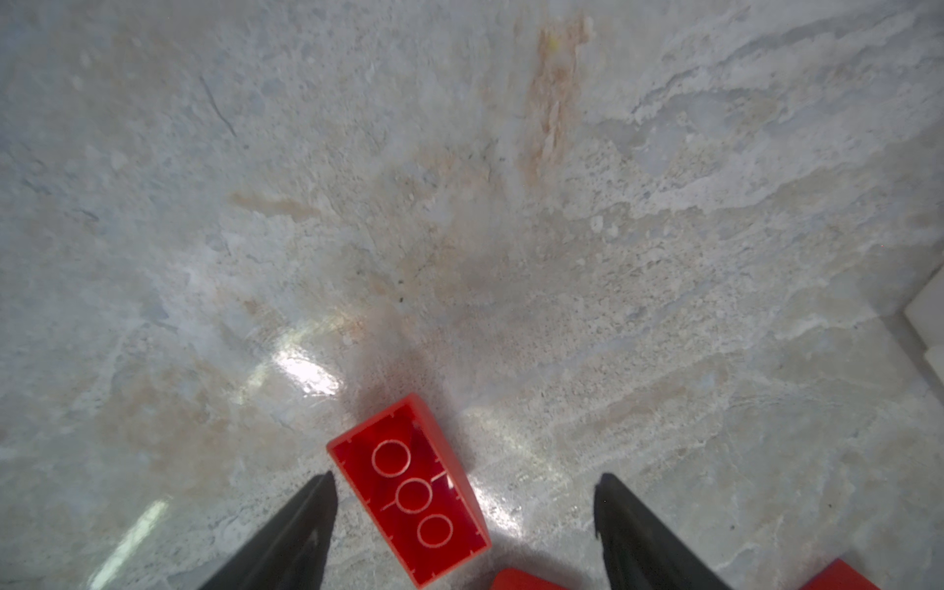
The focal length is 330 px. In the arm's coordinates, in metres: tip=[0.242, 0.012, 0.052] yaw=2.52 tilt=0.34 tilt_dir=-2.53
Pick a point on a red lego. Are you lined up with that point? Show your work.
Red lego: at (395, 457)
Spot straight below the gripper: (448, 416)
Error right in the picture ≈ -0.021 m
Error up in the picture ≈ -0.005 m
Picture right, in the arm's axes = (cos(yaw), sin(yaw)) = (cos(2.52), sin(2.52)) = (-0.813, 0.582)
Picture up, in the arm's axes = (-sin(yaw), cos(yaw)) = (-0.582, -0.813)
Move = error right * picture right + error up * picture up = -0.021 * (-0.813, 0.582) + (-0.005) * (-0.582, -0.813) = (0.020, -0.008) m
Goal = tip + move = (0.242, 0.012) + (0.020, -0.008) = (0.262, 0.004) m
Length of the move = sqrt(0.020^2 + (-0.008)^2) = 0.022 m
Lined up (within 0.02 m)? 0.022 >= 0.02, so no
